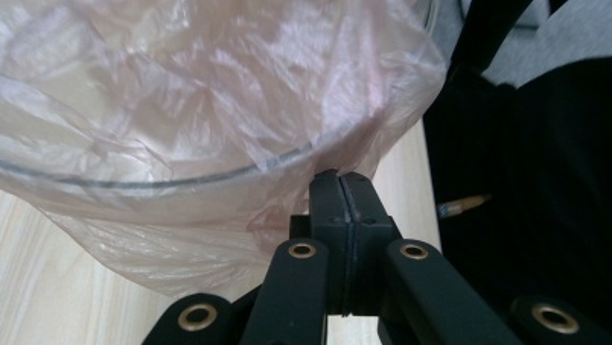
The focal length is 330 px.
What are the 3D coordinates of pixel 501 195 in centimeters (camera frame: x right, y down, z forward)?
(19.4, 2.3, 32.5)

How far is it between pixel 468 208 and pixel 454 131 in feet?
0.303

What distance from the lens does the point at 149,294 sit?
205mm

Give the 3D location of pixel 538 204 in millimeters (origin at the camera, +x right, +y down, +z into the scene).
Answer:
(204, 28, 286)

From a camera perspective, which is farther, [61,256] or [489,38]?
[489,38]

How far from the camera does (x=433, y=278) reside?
61mm

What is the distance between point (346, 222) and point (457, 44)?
21.54 inches

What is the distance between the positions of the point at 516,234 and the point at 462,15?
125.4 cm

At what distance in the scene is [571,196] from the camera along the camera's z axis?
0.870 ft

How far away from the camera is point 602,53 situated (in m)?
1.234

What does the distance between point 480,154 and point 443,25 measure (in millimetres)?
1096

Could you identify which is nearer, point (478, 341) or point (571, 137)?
point (478, 341)

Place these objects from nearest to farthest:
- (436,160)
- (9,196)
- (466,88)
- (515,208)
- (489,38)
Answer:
(9,196) → (515,208) → (436,160) → (466,88) → (489,38)

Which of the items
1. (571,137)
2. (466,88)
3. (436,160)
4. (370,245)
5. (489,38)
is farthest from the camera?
(489,38)

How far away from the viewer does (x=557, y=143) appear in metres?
0.283

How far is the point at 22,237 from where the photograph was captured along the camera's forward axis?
0.695ft

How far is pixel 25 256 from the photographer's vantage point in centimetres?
20.8

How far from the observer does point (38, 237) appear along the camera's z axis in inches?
8.38

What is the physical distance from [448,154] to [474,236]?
0.317 ft

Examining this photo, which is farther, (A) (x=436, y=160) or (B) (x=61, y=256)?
(A) (x=436, y=160)

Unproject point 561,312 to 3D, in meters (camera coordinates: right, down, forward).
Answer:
(0.043, 0.023, 0.054)

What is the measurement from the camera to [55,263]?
20.8cm

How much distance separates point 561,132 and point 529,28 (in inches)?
49.71
